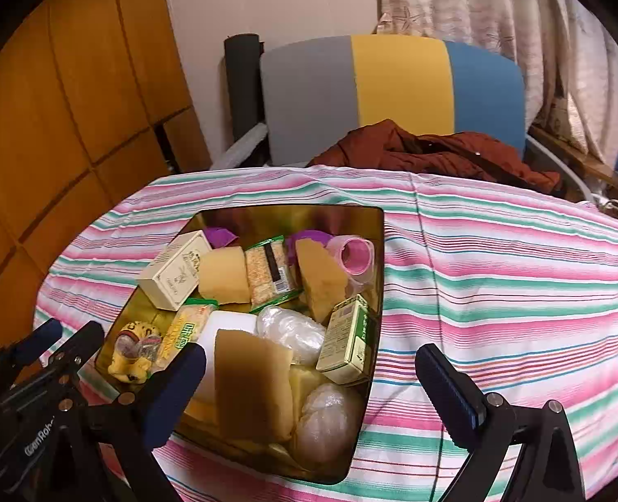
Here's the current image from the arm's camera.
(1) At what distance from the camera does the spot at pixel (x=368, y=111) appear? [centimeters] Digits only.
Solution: 82.4
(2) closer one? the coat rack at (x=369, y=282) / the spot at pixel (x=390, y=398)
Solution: not in view
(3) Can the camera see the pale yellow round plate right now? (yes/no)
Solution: no
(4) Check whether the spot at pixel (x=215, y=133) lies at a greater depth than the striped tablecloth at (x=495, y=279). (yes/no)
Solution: yes
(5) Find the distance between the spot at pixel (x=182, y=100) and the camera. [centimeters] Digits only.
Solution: 102.9
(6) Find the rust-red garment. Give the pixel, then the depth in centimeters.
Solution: (x=429, y=152), 54.3 cm
